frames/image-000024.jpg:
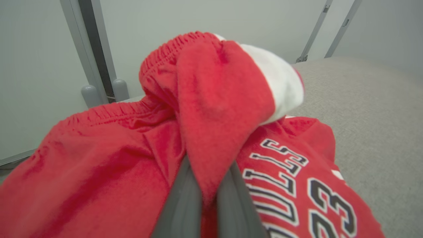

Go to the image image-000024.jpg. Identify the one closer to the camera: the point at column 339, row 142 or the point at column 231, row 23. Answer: The point at column 339, row 142.
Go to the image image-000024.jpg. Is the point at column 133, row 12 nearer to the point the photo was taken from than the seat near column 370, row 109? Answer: No.
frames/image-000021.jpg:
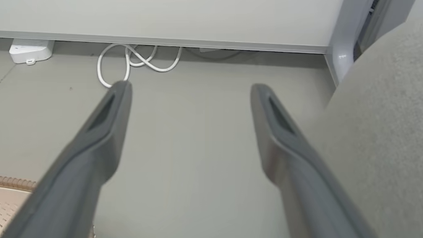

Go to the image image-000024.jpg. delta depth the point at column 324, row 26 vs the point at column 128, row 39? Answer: 42.3 centimetres.
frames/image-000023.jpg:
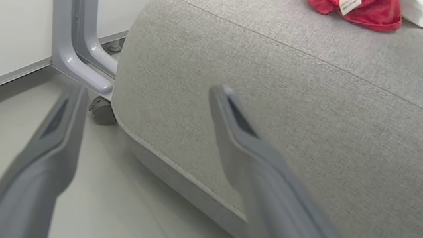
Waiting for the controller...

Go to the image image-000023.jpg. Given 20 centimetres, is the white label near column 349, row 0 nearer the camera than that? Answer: No.
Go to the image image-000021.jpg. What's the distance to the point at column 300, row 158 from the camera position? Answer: 7.9 centimetres.
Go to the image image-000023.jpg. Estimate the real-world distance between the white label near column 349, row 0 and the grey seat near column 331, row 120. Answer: 13.3 centimetres.
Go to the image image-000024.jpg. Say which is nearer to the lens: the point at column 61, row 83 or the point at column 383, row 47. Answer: The point at column 61, row 83.
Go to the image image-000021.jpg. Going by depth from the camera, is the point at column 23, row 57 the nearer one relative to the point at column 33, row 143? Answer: No.
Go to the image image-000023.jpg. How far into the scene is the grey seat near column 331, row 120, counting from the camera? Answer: 33.3 centimetres.
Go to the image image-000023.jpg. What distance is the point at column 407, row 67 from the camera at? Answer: 33.5 centimetres.
